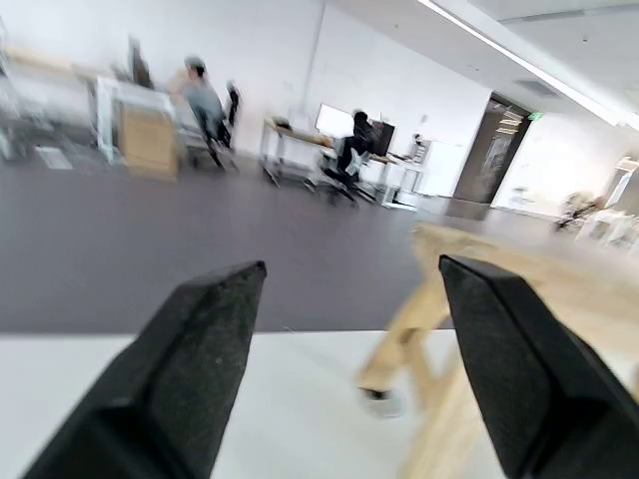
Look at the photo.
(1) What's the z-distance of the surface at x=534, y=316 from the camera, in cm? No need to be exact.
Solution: 6cm
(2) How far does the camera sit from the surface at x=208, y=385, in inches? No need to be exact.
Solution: 3in
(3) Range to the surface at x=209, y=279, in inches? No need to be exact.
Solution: 3in
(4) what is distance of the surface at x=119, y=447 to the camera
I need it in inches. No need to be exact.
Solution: 2in
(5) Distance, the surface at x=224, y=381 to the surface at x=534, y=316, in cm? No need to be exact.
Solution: 7cm
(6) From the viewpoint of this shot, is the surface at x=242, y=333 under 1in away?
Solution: nope
